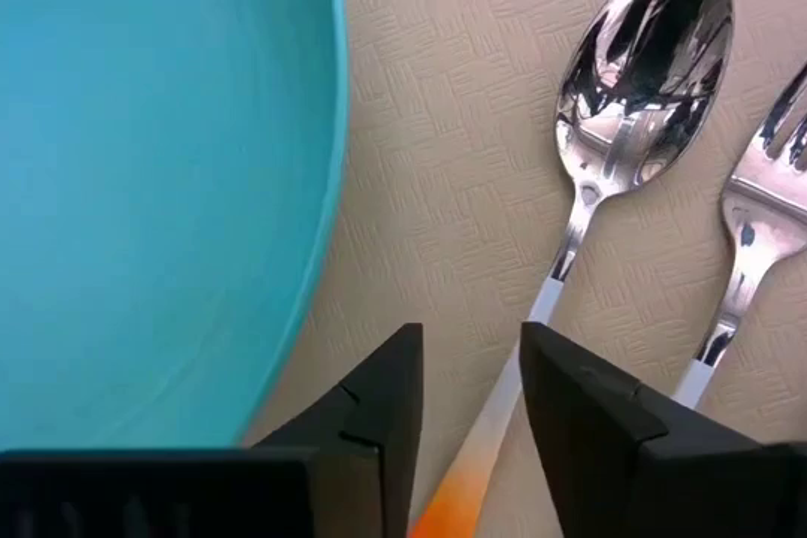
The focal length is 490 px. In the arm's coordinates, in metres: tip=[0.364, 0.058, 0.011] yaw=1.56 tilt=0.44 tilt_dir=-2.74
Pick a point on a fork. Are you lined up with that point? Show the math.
Fork: at (791, 142)
Where the gripper would land: (490, 340)
Offset right in the picture ≈ 0.073 m
Offset up in the picture ≈ 0.050 m
Picture right, in the arm's axes = (cos(yaw), sin(yaw)) = (cos(1.56), sin(1.56)) = (0.011, 1.000)
Picture up, in the arm's axes = (-sin(yaw), cos(yaw)) = (-1.000, 0.011)
Move = offset right × picture right + offset up × picture up = 0.073 × (0.011, 1.000) + 0.050 × (-1.000, 0.011) = (-0.049, 0.074) m
New position = tip + move = (0.364, 0.058) + (-0.049, 0.074) = (0.315, 0.132) m
Length of the move = √((-0.049)² + 0.074²) = 0.089 m
Lined up (within 0.02 m)? 0.089 ≥ 0.02, so no
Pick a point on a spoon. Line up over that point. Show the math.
Spoon: at (641, 75)
Where the gripper would land: (490, 340)
Offset right in the picture ≈ 0.037 m
Offset up in the picture ≈ 0.064 m
Picture right, in the arm's axes = (cos(yaw), sin(yaw)) = (cos(1.56), sin(1.56)) = (0.011, 1.000)
Picture up, in the arm's axes = (-sin(yaw), cos(yaw)) = (-1.000, 0.011)
Move = offset right × picture right + offset up × picture up = 0.037 × (0.011, 1.000) + 0.064 × (-1.000, 0.011) = (-0.064, 0.038) m
New position = tip + move = (0.364, 0.058) + (-0.064, 0.038) = (0.300, 0.096) m
Length of the move = √((-0.064)² + 0.038²) = 0.074 m
Already lined up (within 0.02 m)? 0.074 ≥ 0.02, so no
